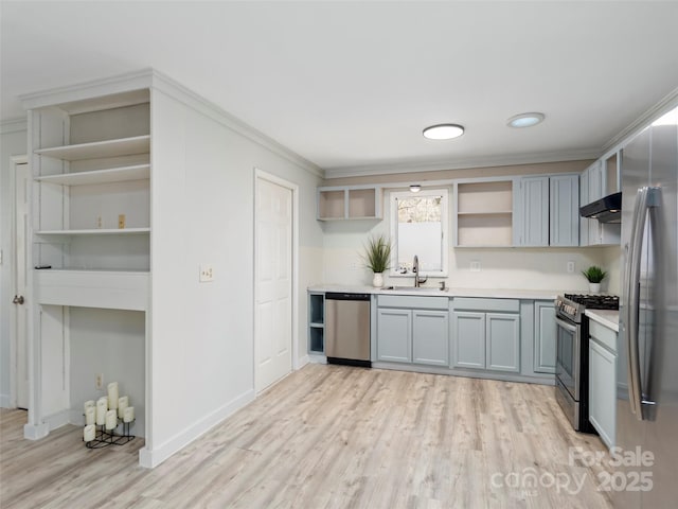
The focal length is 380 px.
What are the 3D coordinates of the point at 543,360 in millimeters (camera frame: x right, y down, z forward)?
(2056, 1057, 3848)

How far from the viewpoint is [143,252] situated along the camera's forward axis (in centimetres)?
276

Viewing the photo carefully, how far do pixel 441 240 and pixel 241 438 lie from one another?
10.4ft

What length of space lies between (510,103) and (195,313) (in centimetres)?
278

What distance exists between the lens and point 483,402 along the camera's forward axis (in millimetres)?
3447

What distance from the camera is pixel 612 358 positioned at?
237 centimetres

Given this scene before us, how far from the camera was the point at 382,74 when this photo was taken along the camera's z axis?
2.39 meters

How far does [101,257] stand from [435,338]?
3272mm

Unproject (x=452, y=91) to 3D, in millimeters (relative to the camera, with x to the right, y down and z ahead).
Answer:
(785, -1120, 2643)

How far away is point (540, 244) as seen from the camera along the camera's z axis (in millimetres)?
4176

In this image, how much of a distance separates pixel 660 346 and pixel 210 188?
280 cm

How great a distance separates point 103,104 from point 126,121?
19cm

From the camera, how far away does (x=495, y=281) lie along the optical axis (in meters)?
4.57

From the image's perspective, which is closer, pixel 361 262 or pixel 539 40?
pixel 539 40

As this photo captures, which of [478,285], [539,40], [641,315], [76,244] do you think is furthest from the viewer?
[478,285]

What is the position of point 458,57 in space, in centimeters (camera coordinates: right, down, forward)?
(68, -112, 218)

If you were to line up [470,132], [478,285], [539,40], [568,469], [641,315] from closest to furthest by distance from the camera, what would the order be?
[641,315] → [539,40] → [568,469] → [470,132] → [478,285]

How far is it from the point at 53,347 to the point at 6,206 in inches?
56.0

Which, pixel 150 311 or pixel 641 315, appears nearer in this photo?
pixel 641 315

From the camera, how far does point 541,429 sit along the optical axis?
2.90 m

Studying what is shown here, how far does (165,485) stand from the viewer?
7.26ft

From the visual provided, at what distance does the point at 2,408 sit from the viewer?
3.32 meters

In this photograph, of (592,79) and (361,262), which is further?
(361,262)
